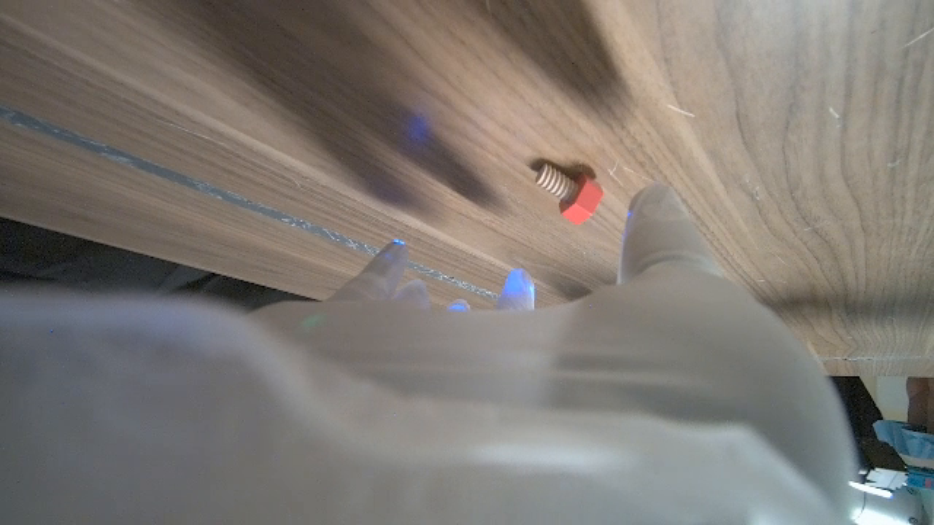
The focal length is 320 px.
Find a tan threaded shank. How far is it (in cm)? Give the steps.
Pixel: (552, 180)
Opposite edges: (538, 170), (573, 195)
Size in the image = √((573 - 538)² + (195 - 170)²) = 43 px
Actual size ≈ 2.3 cm
Distance = focal length × actual size / size in the image = 320 × 2.3 / 43 = 17.1 cm
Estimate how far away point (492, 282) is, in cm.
35.6
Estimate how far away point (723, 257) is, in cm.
25.4
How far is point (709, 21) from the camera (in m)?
0.11
